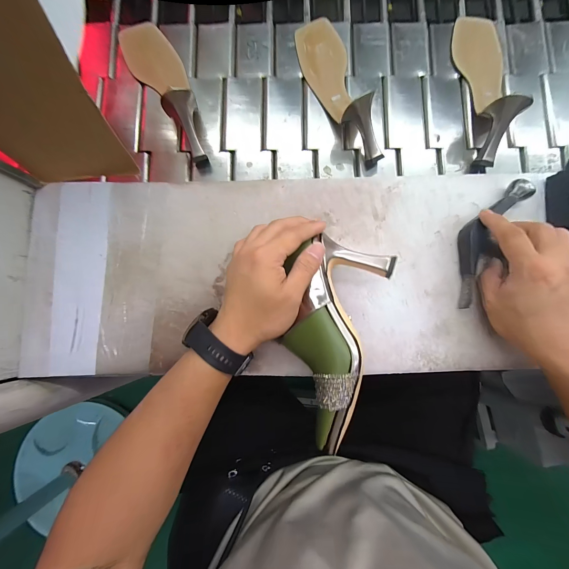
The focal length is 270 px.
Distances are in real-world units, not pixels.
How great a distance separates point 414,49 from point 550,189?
30.6 centimetres

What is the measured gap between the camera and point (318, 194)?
349 millimetres

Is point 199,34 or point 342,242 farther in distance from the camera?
point 199,34

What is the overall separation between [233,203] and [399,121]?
0.990 ft

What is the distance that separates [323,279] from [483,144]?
34.6 cm

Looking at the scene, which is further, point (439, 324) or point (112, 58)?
point (112, 58)

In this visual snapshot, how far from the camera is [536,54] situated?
0.436 m

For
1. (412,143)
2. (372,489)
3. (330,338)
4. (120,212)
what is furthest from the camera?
(412,143)

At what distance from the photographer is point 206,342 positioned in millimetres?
248

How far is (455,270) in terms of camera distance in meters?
0.339

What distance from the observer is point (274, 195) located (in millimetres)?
348

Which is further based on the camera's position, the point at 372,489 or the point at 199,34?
the point at 199,34

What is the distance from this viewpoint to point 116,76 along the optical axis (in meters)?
0.429

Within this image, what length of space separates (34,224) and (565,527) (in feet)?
4.604

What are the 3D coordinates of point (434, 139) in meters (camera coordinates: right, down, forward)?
(0.235, -0.227, 0.419)

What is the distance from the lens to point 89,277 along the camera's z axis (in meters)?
0.333

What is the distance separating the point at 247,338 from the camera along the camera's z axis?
0.811 feet

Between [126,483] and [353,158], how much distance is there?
0.471m

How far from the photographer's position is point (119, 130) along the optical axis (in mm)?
410

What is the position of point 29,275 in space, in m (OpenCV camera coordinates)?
(-0.313, -0.011, 0.327)

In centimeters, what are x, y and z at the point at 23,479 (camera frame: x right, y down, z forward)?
(-93.9, 70.1, 96.2)

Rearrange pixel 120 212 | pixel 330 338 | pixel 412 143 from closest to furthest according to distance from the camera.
pixel 330 338 < pixel 120 212 < pixel 412 143

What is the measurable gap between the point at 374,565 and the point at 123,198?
0.458 meters
